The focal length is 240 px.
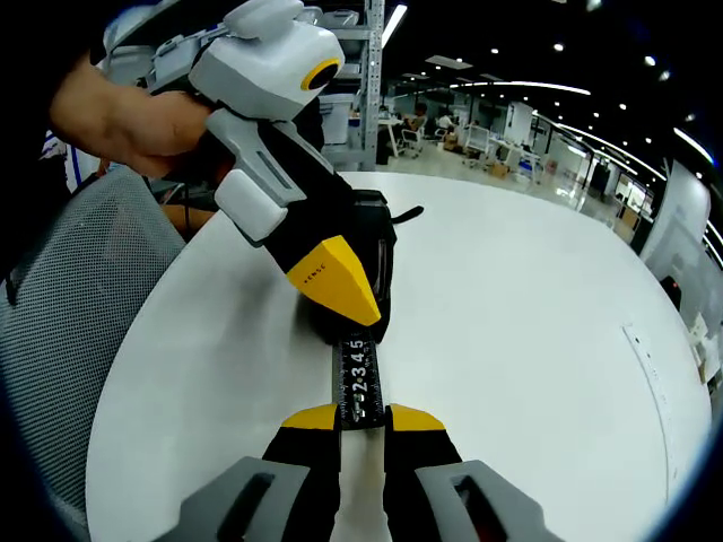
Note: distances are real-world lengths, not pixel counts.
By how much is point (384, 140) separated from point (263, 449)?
4.034 metres

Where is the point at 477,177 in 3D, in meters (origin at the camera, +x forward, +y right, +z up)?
(3.188, 1.764, 1.748)

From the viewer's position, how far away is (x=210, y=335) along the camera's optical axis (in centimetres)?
15.8

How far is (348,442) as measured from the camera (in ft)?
0.370

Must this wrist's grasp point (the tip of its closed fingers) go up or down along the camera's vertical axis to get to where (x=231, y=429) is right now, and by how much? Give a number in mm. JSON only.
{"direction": "down", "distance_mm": 23}

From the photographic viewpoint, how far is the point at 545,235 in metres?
0.328

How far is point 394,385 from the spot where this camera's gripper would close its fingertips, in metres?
0.022

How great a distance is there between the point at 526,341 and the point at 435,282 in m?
0.101

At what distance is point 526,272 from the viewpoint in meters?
0.239

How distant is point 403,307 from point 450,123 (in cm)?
557.7

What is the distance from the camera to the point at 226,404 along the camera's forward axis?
12.1 centimetres

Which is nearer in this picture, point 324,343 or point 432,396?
point 432,396

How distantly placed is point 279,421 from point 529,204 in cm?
61.1

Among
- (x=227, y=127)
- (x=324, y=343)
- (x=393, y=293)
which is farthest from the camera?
(x=393, y=293)

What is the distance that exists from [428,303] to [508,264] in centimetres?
13.4

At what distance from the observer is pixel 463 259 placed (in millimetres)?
247

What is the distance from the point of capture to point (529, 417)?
4.69 inches

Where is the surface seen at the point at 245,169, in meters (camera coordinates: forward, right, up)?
(0.084, -0.051, 0.050)

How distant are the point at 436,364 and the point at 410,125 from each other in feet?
15.689

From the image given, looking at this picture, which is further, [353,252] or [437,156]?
[437,156]

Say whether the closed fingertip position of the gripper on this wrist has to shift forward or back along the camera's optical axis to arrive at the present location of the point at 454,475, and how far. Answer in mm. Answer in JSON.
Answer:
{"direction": "back", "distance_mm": 77}

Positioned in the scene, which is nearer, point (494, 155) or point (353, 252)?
point (353, 252)

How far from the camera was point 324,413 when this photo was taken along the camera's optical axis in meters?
0.090

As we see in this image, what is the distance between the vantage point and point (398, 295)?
0.201 meters

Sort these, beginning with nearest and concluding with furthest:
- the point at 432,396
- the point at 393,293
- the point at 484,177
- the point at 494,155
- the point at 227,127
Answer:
1. the point at 227,127
2. the point at 432,396
3. the point at 393,293
4. the point at 484,177
5. the point at 494,155

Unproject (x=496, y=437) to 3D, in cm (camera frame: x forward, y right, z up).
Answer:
(11.2, 8.2, -9.3)

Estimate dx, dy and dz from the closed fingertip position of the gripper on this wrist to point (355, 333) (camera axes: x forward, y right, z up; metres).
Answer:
(0.025, -0.010, 0.033)
